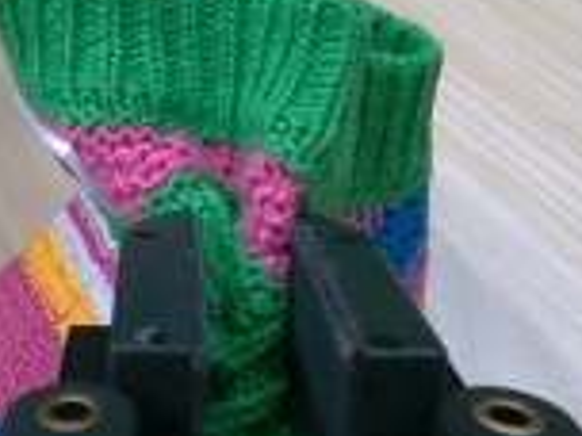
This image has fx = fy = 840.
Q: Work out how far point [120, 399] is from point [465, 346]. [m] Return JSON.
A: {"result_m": 0.175}
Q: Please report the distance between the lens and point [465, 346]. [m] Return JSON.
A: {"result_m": 0.232}
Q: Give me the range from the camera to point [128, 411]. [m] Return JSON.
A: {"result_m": 0.068}
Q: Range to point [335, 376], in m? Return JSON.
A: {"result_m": 0.079}
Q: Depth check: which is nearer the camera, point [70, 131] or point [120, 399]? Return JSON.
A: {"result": "point [120, 399]"}
